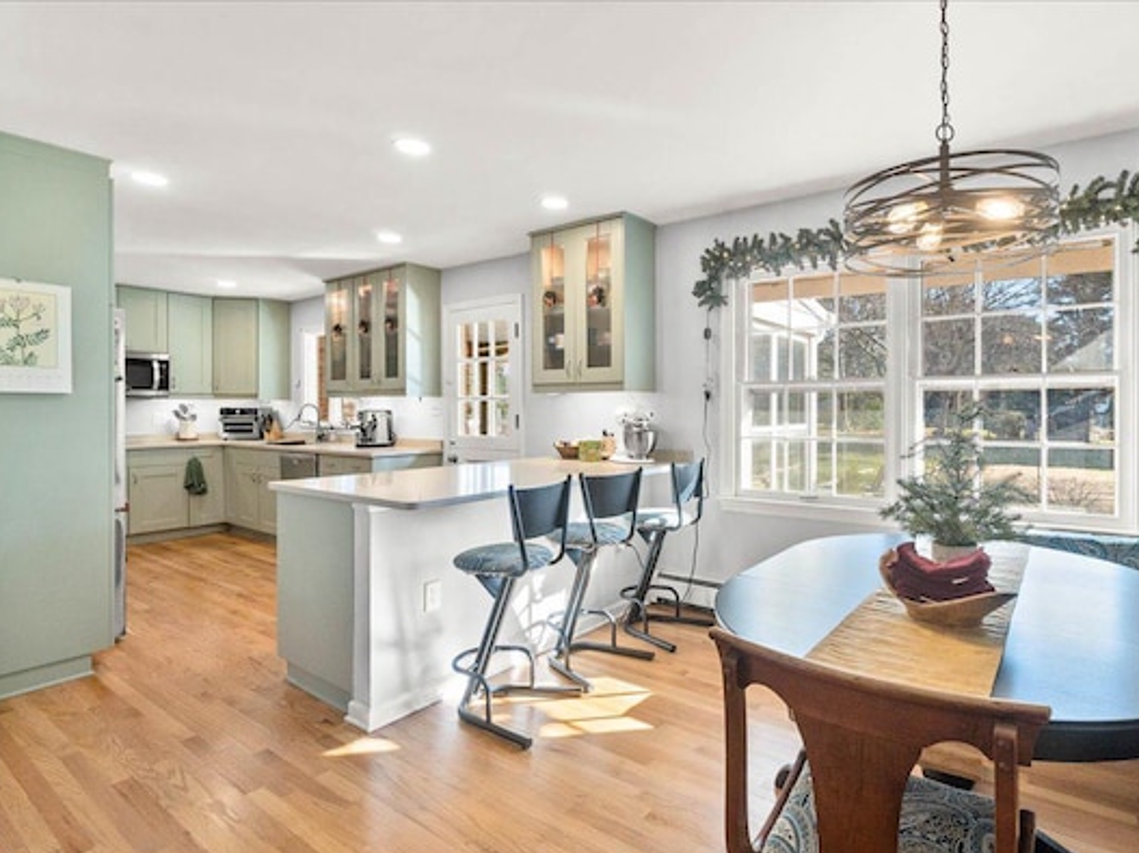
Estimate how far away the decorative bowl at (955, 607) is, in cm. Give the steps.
Edges: (885, 585), (1015, 596)
Real size ≈ 28.6 cm
Apparent size = √((1015 - 885)² + (596 - 585)²) = 130 px
Focal length ≈ 660 px
Depth = focal length × real size / apparent size = 660 × 28.6 / 130 = 145.2 cm
